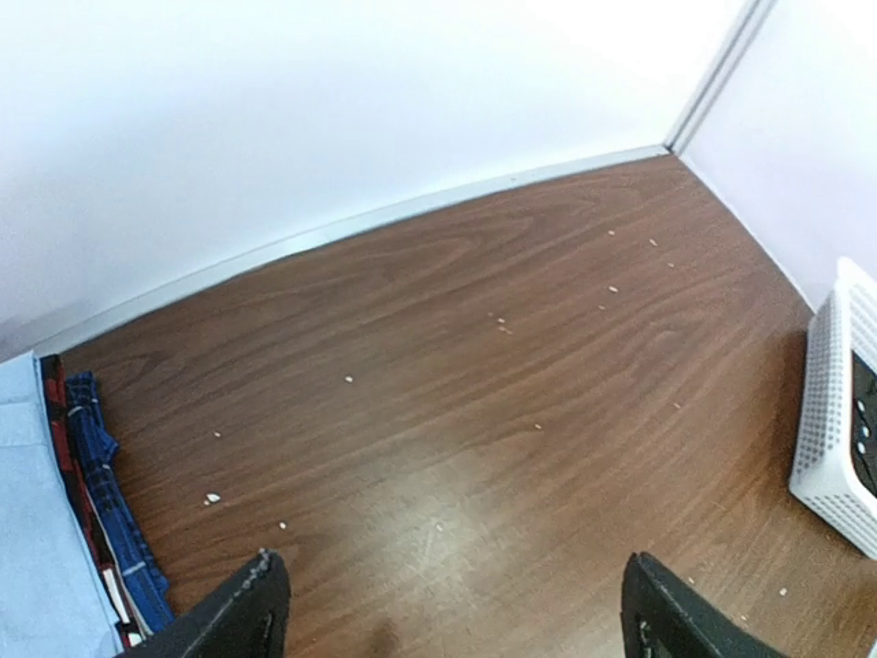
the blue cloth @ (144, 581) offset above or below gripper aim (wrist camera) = 15.1 cm down.
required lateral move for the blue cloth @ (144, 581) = Left.
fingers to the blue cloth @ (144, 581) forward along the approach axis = 8.0 cm.
